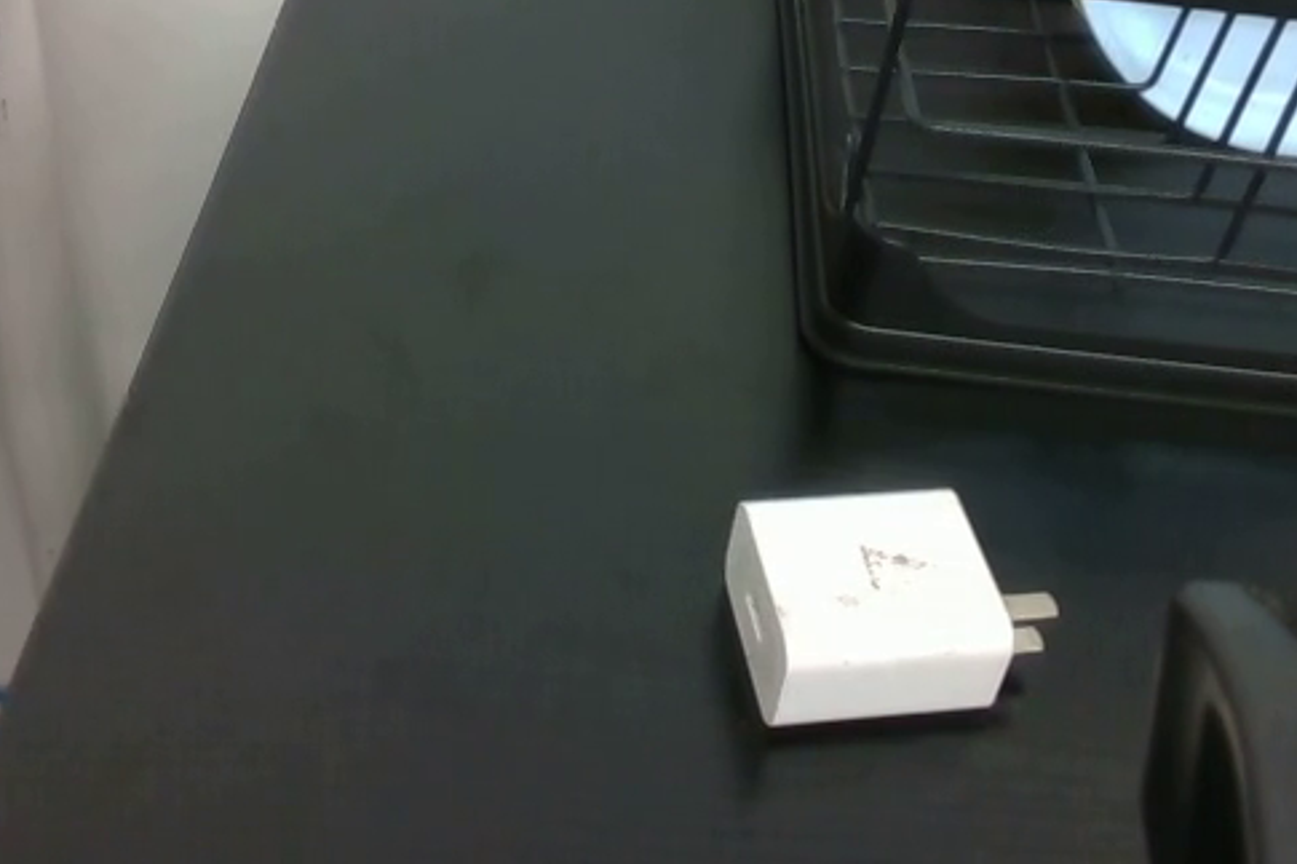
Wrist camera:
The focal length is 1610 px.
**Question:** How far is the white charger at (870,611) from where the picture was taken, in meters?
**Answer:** about 0.357 m

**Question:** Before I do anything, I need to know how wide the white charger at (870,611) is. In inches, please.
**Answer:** about 2.0 in

